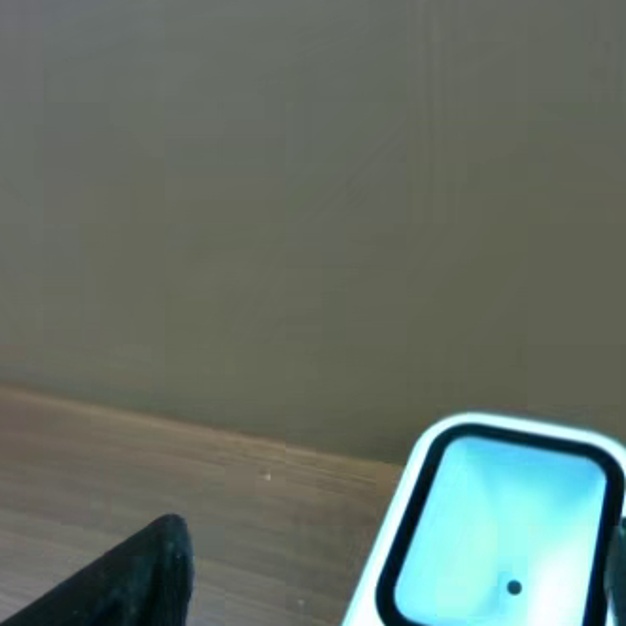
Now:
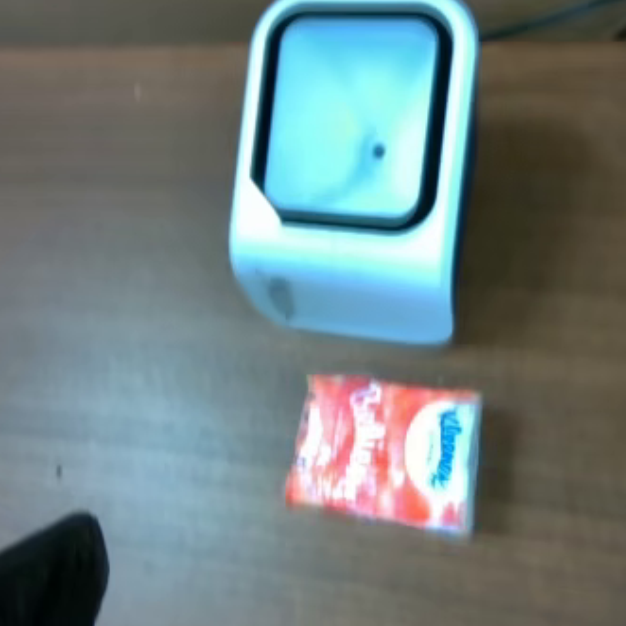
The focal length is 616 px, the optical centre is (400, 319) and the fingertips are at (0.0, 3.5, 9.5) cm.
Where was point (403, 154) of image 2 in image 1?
[542, 596]
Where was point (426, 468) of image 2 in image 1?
out of view
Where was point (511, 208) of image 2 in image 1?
out of view
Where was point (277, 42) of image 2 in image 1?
[440, 451]
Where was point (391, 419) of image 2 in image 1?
out of view
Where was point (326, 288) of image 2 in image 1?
out of view
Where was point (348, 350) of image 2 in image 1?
out of view
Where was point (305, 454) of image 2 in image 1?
out of view
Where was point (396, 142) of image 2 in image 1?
[535, 581]
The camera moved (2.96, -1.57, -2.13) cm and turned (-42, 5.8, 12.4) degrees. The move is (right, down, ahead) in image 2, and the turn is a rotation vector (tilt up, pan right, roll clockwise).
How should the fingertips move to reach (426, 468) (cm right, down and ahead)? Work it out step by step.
Match in image 1: out of view, so can't triangulate
Estimated depth ≈ 22.6 cm
Right of the camera = (x − centre x) × depth ÷ focal length = (426 − 400) × 22.6 ÷ 616 = 1.0 cm
Down from the camera = (y − centre y) × depth ÷ focal length = (468 − 319) × 22.6 ÷ 616 = 5.5 cm
From the fingertips = (right, down, depth) − fingertips = (1.0, 5.5, 22.6) − (0.0, 3.5, 9.5) = (1.0, 2.0, 13.1) cm
If I closed now, would that point be between the fingertips? no
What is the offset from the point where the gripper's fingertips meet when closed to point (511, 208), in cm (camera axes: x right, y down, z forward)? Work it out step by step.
Match in image 1: out of view, so can't triangulate
Estimated depth ≈ 29.2 cm
Right of the camera = (x − centre x) × depth ÷ focal length = (511 − 400) × 29.2 ÷ 616 = 5.3 cm
Down from the camera = (y − centre y) × depth ÷ focal length = (208 − 319) × 29.2 ÷ 616 = -5.3 cm
From the fingertips = (right, down, depth) − fingertips = (5.3, -5.3, 29.2) − (0.0, 3.5, 9.5) = (5.3, -8.8, 19.7) cm
If I closed now, would that point be between the fingertips? no
